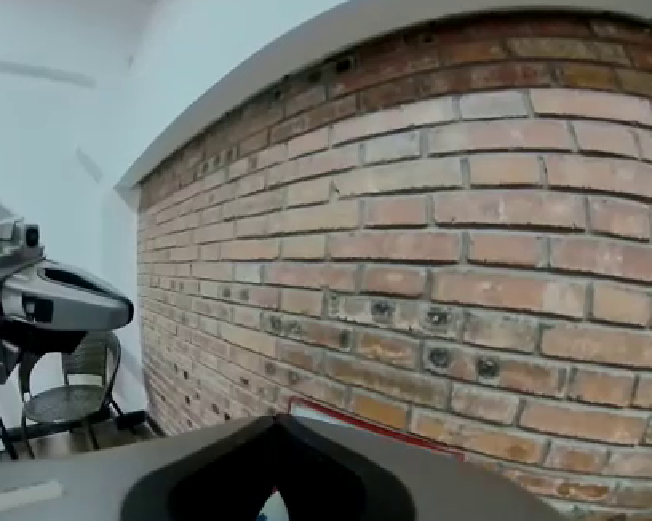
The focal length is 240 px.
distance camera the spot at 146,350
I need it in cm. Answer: 101.6 centimetres
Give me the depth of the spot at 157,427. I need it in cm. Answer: 95.9 centimetres
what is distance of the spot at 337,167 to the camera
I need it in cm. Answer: 49.3 centimetres
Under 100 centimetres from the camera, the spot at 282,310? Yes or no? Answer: yes
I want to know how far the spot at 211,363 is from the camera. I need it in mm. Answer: 681 millimetres
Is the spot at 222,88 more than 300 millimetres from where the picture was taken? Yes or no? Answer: yes
